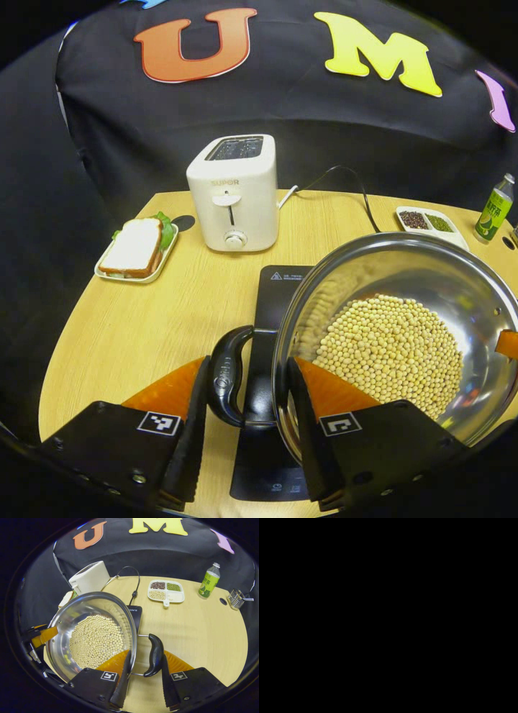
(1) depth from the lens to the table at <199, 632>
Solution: About 21.5cm.
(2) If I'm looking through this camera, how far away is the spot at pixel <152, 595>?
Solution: It's 33.4cm away.
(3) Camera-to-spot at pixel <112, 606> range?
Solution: Somewhere near 20.2cm.
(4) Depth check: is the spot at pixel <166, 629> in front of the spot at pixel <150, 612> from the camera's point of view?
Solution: yes
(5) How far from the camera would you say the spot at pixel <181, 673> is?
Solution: 5.5cm or so.
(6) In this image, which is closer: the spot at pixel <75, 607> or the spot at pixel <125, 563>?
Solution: The spot at pixel <75, 607>, I think.
